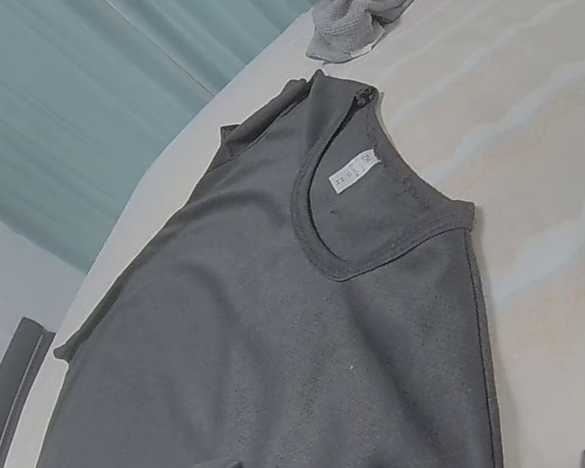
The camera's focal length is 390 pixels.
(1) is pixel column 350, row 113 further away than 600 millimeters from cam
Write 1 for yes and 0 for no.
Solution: 0
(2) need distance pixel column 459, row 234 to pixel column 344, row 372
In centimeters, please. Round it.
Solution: 7 centimeters
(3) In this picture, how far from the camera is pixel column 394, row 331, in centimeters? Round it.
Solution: 13 centimeters
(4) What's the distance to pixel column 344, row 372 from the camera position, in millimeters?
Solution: 140 millimeters
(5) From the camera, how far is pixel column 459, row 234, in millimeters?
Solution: 131 millimeters
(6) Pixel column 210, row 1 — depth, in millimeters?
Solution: 1495 millimeters
